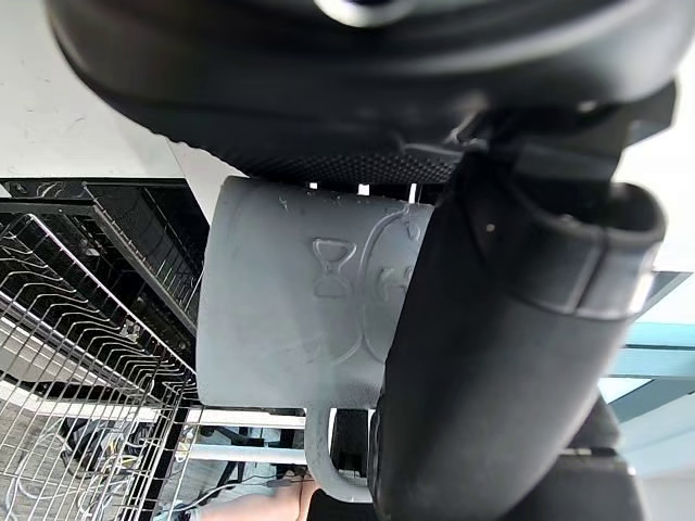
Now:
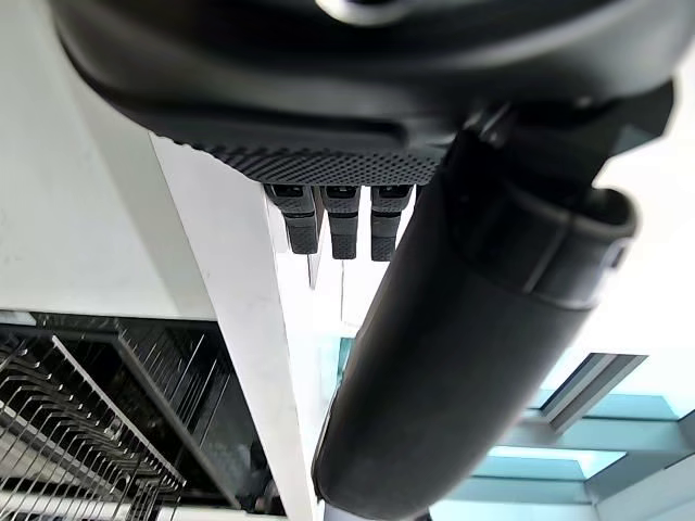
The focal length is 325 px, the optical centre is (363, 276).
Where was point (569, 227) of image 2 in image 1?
on the gripper
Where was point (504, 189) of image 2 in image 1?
on the gripper
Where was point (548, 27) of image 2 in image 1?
on the gripper
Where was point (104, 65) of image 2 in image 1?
on the gripper
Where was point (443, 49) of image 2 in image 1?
on the gripper
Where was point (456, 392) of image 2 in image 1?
on the gripper
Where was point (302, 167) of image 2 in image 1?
on the gripper
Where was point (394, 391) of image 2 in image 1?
on the gripper
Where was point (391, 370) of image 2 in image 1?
on the gripper
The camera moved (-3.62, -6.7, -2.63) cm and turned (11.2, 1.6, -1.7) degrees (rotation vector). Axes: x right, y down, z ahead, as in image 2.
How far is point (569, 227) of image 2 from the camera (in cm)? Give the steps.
Same point in image 1: it moves with the camera, so can't triangulate
Depth ≈ 4.3 cm
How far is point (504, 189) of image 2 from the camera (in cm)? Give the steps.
Same point in image 1: it moves with the camera, so can't triangulate
Depth ≈ 4.3 cm
